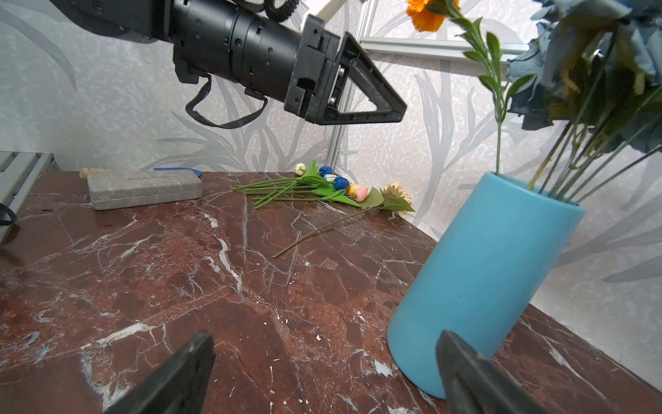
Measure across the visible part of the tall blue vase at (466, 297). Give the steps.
Real size ≈ 20.7 cm
Edge pixels: (413, 382), (535, 191)
Size in the image = √((535 - 413)² + (382 - 191)²) = 227 px
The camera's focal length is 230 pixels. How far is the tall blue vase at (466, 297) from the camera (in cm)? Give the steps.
Distance from the camera = focal length × real size / size in the image = 230 × 20.7 / 227 = 21.0 cm
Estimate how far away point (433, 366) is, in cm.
23.3
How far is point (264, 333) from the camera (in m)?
0.27
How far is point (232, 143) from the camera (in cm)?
68.1
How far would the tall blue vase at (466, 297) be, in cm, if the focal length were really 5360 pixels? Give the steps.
Distance from the camera = focal length × real size / size in the image = 5360 × 20.7 / 227 = 488.8 cm
